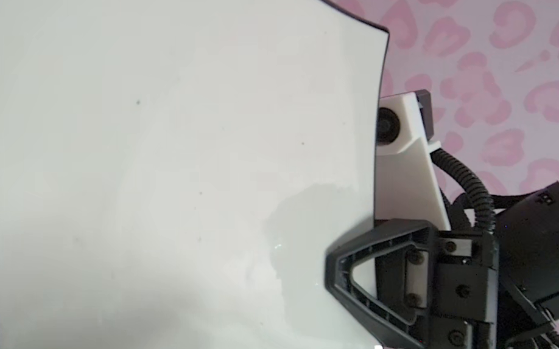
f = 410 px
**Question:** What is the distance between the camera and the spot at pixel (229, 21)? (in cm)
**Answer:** 11.4 cm.

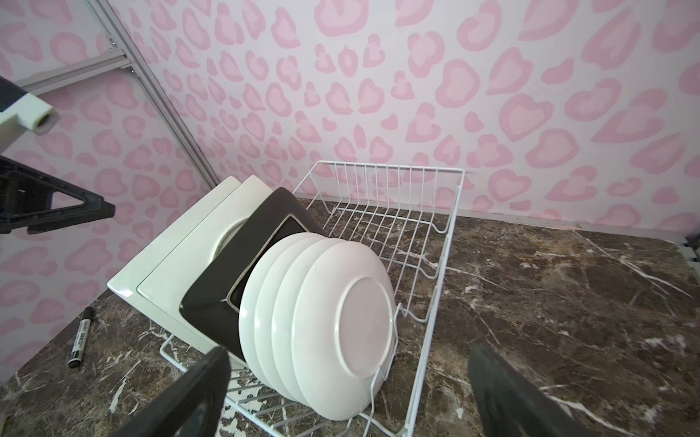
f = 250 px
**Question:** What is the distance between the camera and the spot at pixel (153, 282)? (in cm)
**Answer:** 28.2 cm.

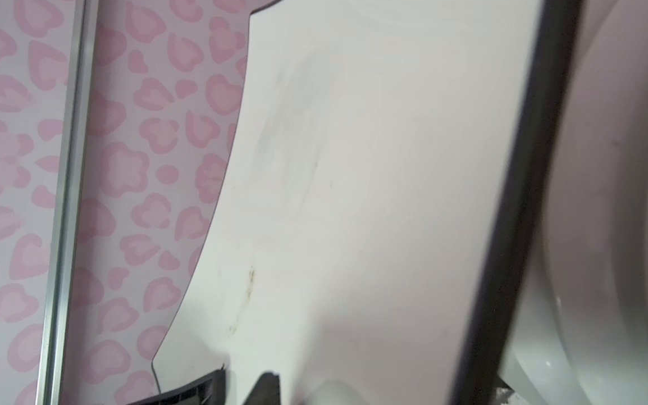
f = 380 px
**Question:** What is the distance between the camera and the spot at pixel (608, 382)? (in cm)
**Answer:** 11.0 cm.

